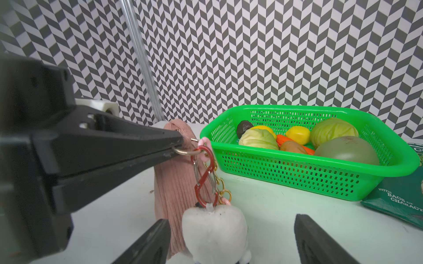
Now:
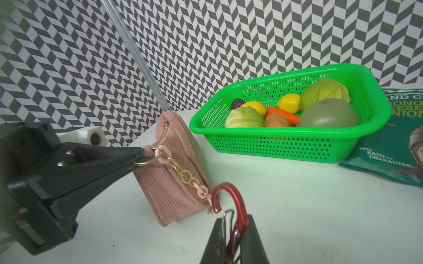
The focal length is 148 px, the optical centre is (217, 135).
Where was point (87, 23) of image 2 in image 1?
[98, 12]
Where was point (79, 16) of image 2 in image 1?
[92, 3]
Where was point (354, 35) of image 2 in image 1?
[355, 87]
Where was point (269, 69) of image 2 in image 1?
[277, 100]
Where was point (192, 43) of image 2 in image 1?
[206, 59]
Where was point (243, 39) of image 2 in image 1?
[257, 67]
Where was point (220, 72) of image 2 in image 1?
[228, 93]
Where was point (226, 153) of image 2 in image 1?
[233, 174]
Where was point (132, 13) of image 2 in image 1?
[149, 17]
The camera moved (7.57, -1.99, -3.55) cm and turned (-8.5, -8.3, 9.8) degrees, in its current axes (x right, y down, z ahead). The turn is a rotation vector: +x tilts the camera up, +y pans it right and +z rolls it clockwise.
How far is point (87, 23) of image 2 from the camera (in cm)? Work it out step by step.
Match in image 1: (98, 12)
Lens distortion: small, but non-square pixels can throw off triangulation
Estimated depth: about 54.0 cm
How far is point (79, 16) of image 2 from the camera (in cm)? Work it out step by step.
Match in image 1: (92, 3)
Lens distortion: small, but non-square pixels can throw off triangulation
Estimated depth: about 52.2 cm
